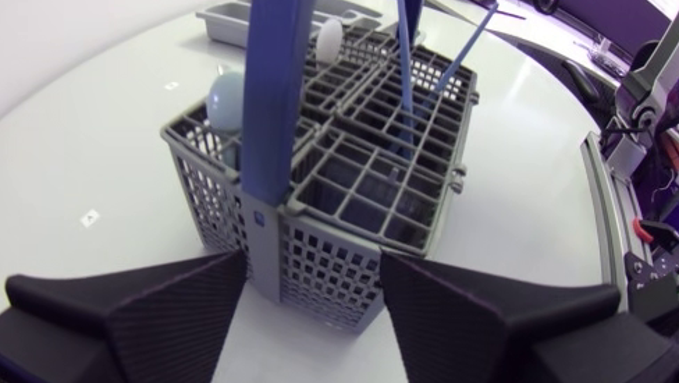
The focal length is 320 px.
### What depth would a depth sensor at the camera report for the pale spoon seen at (x=227, y=94), in inches? Return JSON.
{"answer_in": 5}

### What depth would a depth sensor at the camera report for pixel (x=366, y=376), in inches? Return JSON.
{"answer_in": 7}

### What depth would a depth sensor at the camera report for pixel (x=233, y=127), in inches? Return JSON.
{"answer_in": 6}

### What depth would a depth sensor at the camera report for pixel (x=86, y=272), in inches? Return JSON.
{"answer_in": 8}

### What depth would a depth sensor at the camera report for pixel (x=525, y=16), in inches? Return JSON.
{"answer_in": 50}

### What depth would a depth sensor at the camera report for pixel (x=248, y=304), in inches? Return JSON.
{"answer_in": 8}

